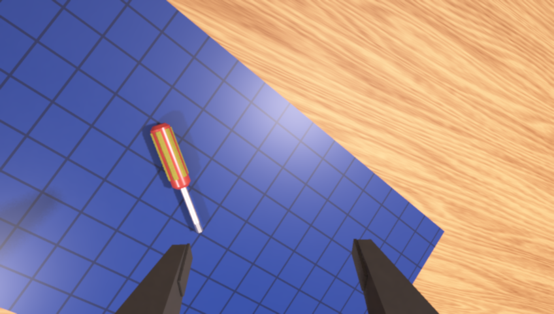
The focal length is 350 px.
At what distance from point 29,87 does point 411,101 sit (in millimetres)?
380

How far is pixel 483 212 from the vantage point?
0.48m

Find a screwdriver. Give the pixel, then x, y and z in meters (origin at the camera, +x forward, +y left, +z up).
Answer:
(174,165), at (0.307, 0.090, -0.008)

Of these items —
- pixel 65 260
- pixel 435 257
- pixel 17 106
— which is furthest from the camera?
pixel 435 257

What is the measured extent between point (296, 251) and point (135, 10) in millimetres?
282

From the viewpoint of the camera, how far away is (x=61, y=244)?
0.30m

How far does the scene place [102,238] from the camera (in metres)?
0.31

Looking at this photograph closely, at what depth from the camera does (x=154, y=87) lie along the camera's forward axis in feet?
1.01

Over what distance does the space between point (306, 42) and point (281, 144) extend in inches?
4.19

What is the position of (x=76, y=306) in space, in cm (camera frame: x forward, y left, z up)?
(31.0, 17.9, -13.3)

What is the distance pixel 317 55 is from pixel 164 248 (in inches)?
9.63

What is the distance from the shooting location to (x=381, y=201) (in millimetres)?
416

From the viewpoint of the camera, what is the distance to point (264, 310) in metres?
0.38

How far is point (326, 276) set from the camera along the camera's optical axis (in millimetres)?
402

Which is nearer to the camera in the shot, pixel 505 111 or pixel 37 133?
pixel 37 133

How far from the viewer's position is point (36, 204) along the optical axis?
0.29 m

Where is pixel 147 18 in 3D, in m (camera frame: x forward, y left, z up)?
(0.299, 0.111, 0.119)

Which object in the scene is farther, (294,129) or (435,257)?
(435,257)
